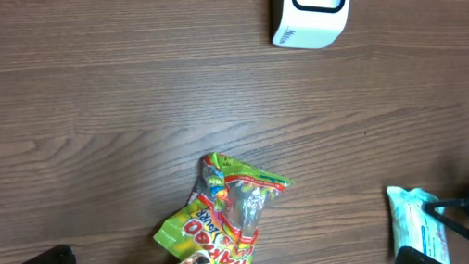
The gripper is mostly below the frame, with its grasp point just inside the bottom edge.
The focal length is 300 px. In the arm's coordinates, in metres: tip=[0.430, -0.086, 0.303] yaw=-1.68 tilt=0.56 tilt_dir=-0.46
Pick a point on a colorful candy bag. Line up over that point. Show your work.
Colorful candy bag: pixel (213, 225)
Going straight down, the gripper lands at: (179, 196)
Error right in the picture ≈ 0.039 m
Error up in the picture ≈ -0.033 m
Picture right, in the arm's axes = (cos(yaw), sin(yaw)) = (cos(-1.68), sin(-1.68)) = (-0.109, -0.994)
Picture up, in the arm's axes = (-sin(yaw), cos(yaw)) = (0.994, -0.109)
Move = error right × picture right + error up × picture up = 0.039 × (-0.109, -0.994) + (-0.033) × (0.994, -0.109) = (-0.037, -0.035) m
Goal = tip + move = (0.430, -0.086) + (-0.037, -0.035) = (0.393, -0.121) m
Length of the move = √((-0.037)² + (-0.035)²) = 0.051 m
Lined up before moving (within 0.02 m)? 0.051 ≥ 0.02, so no
